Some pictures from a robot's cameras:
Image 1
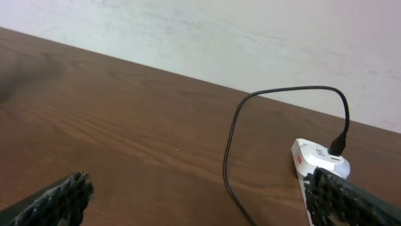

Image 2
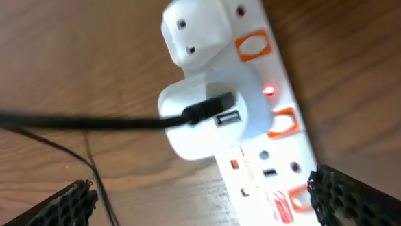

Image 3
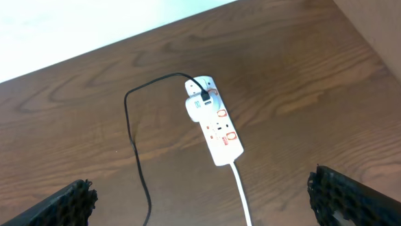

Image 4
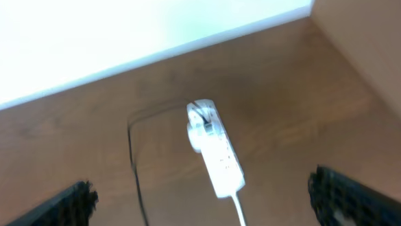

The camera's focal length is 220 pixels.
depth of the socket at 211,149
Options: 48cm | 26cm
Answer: 48cm
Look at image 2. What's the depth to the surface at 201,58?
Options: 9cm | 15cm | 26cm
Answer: 15cm
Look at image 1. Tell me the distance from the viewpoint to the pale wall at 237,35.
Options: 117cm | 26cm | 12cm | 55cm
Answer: 55cm
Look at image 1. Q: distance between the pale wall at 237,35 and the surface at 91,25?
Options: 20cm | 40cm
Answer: 40cm
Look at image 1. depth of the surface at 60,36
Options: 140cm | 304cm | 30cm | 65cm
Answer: 65cm
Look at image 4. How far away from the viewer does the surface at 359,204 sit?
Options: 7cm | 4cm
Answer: 7cm
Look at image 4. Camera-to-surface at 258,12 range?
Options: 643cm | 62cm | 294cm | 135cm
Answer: 62cm
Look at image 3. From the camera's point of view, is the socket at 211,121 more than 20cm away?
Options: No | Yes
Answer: Yes
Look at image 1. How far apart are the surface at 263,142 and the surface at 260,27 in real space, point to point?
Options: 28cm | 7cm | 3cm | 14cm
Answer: 28cm
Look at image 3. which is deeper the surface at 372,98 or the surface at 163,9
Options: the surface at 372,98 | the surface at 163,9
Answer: the surface at 163,9
